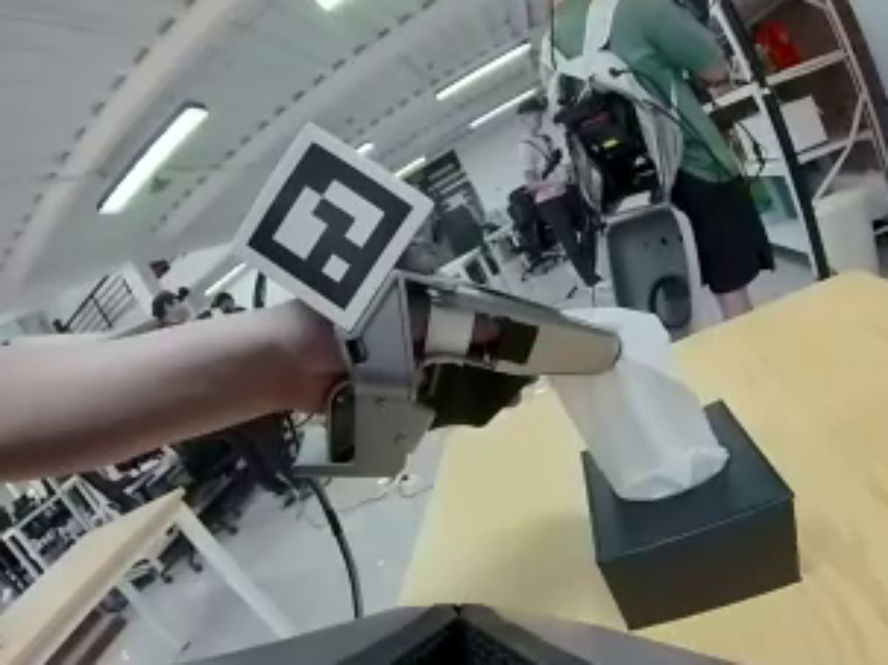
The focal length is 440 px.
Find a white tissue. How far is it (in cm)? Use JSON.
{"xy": [640, 420], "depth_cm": 23.6}
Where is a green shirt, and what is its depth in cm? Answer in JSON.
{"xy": [690, 51], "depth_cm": 93.5}
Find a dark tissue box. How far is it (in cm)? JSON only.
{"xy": [710, 546], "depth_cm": 21.7}
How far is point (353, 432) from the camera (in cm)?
21.7
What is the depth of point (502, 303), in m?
0.200
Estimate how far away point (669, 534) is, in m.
0.223
